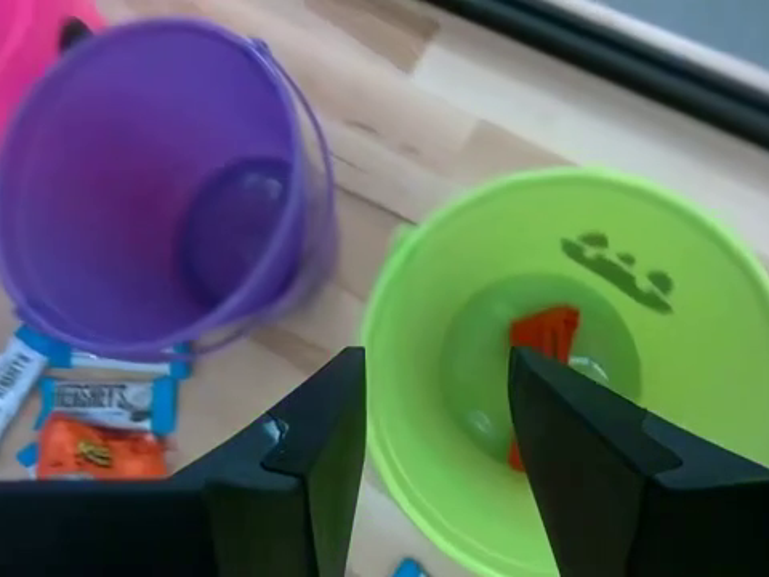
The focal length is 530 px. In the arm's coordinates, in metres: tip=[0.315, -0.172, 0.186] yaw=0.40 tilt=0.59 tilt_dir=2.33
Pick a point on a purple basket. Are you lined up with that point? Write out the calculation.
Purple basket: pixel (164, 210)
Spot straight below the gripper: (497, 382)
Gap right in the picture: about -0.194 m
Gap up in the picture: about 0.101 m
Picture right, in the arm's axes = (cos(yaw), sin(yaw)) = (cos(0.40), sin(0.40)) = (0.921, 0.389)
Picture up, in the arm's axes = (-sin(yaw), cos(yaw)) = (-0.389, 0.921)
Move = gap right * picture right + gap up * picture up = -0.194 * (0.921, 0.389) + 0.101 * (-0.389, 0.921) = (-0.218, 0.018) m
New position = tip + move = (0.315, -0.172) + (-0.218, 0.018) = (0.097, -0.154) m
Distance to move = sqrt((-0.218)^2 + 0.018^2) = 0.219 m
Lined up (within 0.02 m)? 0.219 >= 0.02, so no
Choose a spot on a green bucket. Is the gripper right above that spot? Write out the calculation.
Green bucket: pixel (572, 238)
Spot straight below the gripper: (497, 382)
Gap right in the picture: about 0.039 m
Gap up in the picture: about 0.063 m
Picture right, in the arm's axes = (cos(yaw), sin(yaw)) = (cos(0.40), sin(0.40)) = (0.921, 0.389)
Picture up, in the arm's axes = (-sin(yaw), cos(yaw)) = (-0.389, 0.921)
Move = gap right * picture right + gap up * picture up = 0.039 * (0.921, 0.389) + 0.063 * (-0.389, 0.921) = (0.011, 0.073) m
New position = tip + move = (0.315, -0.172) + (0.011, 0.073) = (0.326, -0.099) m
Distance to move = sqrt(0.011^2 + 0.073^2) = 0.074 m
Lined up (within 0.02 m)? 0.074 >= 0.02, so no
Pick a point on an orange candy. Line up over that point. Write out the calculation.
Orange candy: pixel (85, 451)
Spot straight below the gripper: (497, 382)
Gap right in the picture: about -0.240 m
Gap up in the picture: about -0.042 m
Picture right, in the arm's axes = (cos(yaw), sin(yaw)) = (cos(0.40), sin(0.40)) = (0.921, 0.389)
Picture up, in the arm's axes = (-sin(yaw), cos(yaw)) = (-0.389, 0.921)
Move = gap right * picture right + gap up * picture up = -0.240 * (0.921, 0.389) + (-0.042) * (-0.389, 0.921) = (-0.205, -0.132) m
New position = tip + move = (0.315, -0.172) + (-0.205, -0.132) = (0.110, -0.304) m
Distance to move = sqrt((-0.205)^2 + (-0.132)^2) = 0.244 m
Lined up to begin with (within 0.02 m)? 0.244 >= 0.02, so no
